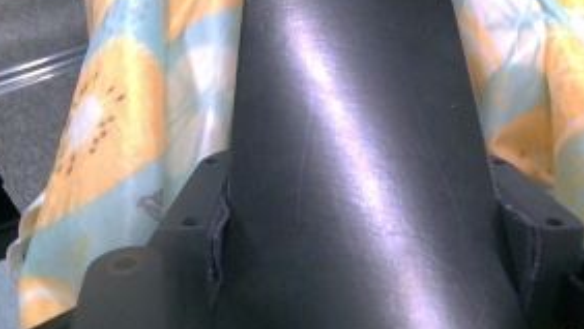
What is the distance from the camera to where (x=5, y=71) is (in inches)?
51.06

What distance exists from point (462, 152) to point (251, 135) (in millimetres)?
41

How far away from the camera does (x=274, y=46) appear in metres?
0.100

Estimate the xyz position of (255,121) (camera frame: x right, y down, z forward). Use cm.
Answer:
(-0.7, -0.9, 9.1)

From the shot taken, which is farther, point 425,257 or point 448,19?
point 448,19

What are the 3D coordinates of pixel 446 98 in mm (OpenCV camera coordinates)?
(31, -14, 90)

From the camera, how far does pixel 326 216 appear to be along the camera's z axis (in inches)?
3.12

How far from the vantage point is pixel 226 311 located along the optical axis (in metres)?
0.075

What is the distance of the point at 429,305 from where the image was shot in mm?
70

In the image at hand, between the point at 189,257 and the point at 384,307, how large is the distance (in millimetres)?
31

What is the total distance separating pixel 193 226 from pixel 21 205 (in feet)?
3.753

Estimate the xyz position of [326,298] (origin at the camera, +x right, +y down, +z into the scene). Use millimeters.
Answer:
(6, 21, 72)

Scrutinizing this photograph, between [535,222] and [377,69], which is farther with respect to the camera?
[377,69]

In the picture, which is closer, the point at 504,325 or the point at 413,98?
the point at 504,325

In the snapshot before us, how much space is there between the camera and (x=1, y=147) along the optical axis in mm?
1151

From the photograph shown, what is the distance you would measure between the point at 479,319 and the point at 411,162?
29 mm

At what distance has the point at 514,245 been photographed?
0.074m

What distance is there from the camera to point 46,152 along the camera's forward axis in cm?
112.4

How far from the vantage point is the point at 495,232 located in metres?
0.077

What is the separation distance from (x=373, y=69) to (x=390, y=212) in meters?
0.032
